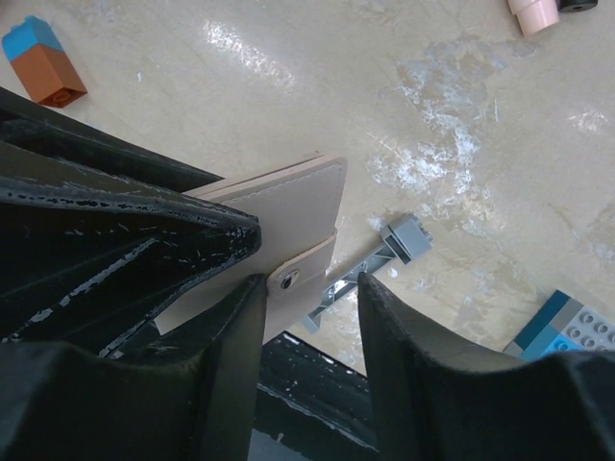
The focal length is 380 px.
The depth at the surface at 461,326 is 37 cm.
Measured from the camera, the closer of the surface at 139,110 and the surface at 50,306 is the surface at 50,306.
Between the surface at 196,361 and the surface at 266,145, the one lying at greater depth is the surface at 266,145.
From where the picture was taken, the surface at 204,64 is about 33 cm away.
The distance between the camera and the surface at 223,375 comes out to 8 cm.
